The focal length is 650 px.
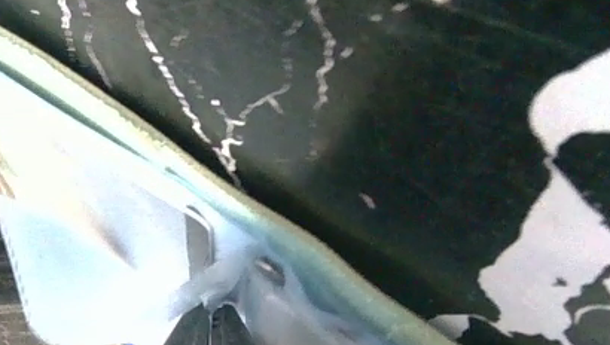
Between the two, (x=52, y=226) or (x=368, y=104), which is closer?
(x=368, y=104)

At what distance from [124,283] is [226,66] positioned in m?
0.085

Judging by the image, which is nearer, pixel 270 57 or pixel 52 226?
pixel 270 57

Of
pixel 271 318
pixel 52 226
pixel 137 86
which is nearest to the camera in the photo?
pixel 137 86

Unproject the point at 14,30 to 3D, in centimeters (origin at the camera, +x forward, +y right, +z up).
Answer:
(11.1, -5.1, 2.5)

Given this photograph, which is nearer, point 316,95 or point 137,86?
point 316,95

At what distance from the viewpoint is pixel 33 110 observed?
11.9 centimetres

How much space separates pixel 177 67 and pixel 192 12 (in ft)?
0.042

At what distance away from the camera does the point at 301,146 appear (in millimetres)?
82

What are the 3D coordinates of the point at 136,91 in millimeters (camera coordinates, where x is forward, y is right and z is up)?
(99, -26, 13)

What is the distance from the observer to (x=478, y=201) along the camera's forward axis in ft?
0.228

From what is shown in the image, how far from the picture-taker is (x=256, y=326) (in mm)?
125

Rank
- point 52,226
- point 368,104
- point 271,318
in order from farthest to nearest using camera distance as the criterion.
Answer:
point 52,226, point 271,318, point 368,104

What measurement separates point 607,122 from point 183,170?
6.3 cm

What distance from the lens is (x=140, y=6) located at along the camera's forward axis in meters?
0.081

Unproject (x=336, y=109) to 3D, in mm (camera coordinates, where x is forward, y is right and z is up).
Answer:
(73, 3, 7)

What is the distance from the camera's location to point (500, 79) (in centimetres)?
5.7

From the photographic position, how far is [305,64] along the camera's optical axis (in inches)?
2.75

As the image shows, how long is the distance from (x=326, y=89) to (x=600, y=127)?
0.027 metres

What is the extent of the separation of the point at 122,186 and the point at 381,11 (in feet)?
0.248

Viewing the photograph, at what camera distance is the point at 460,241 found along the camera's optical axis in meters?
0.077

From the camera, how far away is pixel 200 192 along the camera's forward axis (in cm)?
10.2

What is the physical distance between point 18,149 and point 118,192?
33mm
